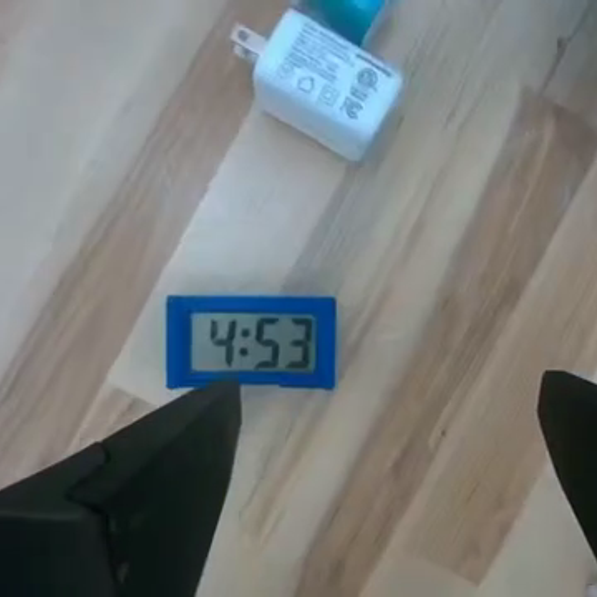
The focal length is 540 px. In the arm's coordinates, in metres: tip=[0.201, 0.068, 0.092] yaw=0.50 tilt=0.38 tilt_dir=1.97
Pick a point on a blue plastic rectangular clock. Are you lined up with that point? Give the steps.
Blue plastic rectangular clock: pixel (257, 340)
Going straight down, the gripper lands at: (363, 358)
Gap right in the image ≈ -0.040 m
Gap up in the image ≈ 0.007 m
Image right, in the arm's axes = (cos(yaw), sin(yaw)) = (cos(0.50), sin(0.50)) = (0.878, 0.479)
Image up, in the arm's axes = (-sin(yaw), cos(yaw)) = (-0.479, 0.878)
Move = gap right × image right + gap up × image up = -0.040 × (0.878, 0.479) + 0.007 × (-0.479, 0.878) = (-0.038, -0.013) m
Target = tip + move = (0.201, 0.068) + (-0.038, -0.013) = (0.163, 0.055) m
Distance to move = √((-0.038)² + (-0.013)²) = 0.040 m
Lined up (within 0.02 m)? 0.040 ≥ 0.02, so no
